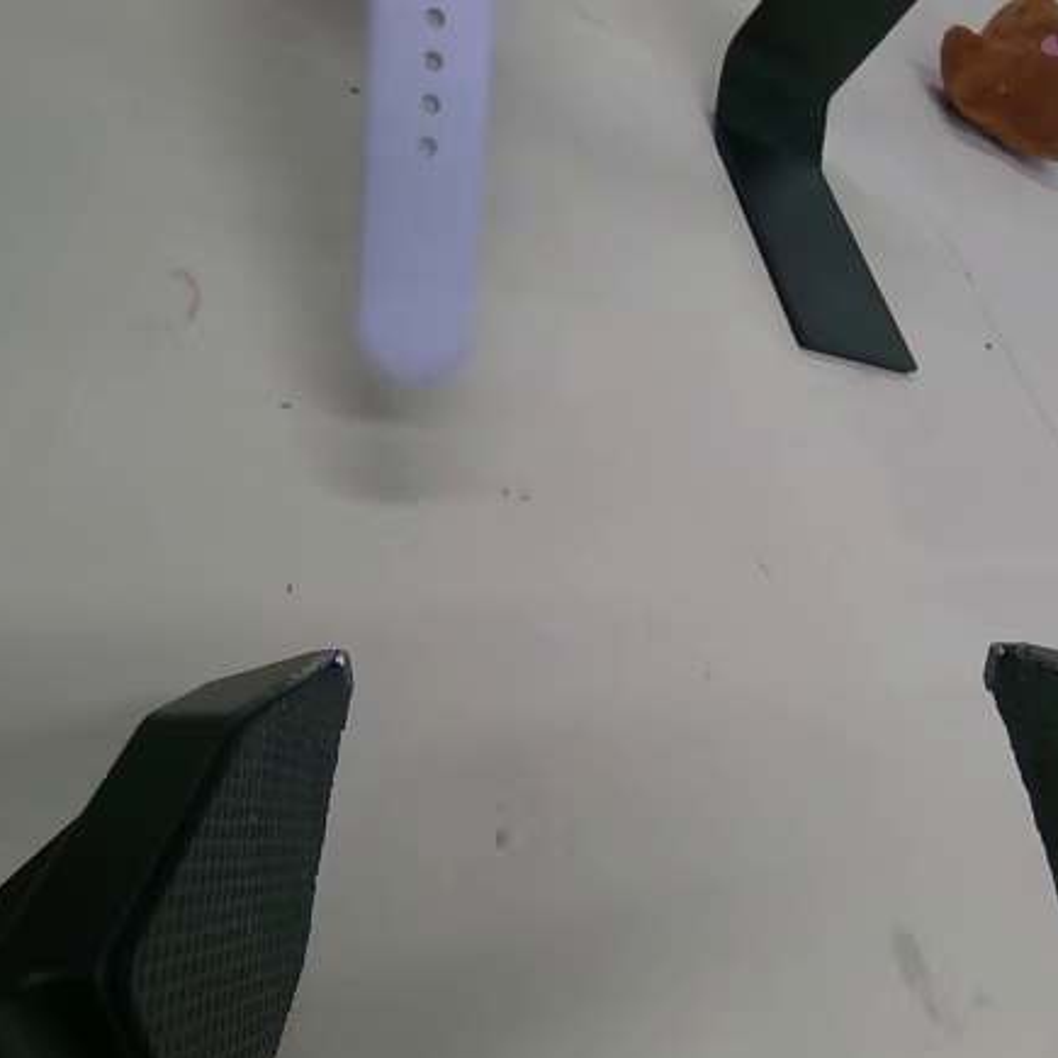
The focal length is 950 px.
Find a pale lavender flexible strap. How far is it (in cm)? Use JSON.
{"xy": [431, 47], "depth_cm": 15.2}
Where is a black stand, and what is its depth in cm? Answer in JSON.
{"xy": [798, 49], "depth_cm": 31.6}
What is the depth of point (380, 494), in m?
0.17
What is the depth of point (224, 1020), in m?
0.07
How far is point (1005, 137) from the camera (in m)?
0.49
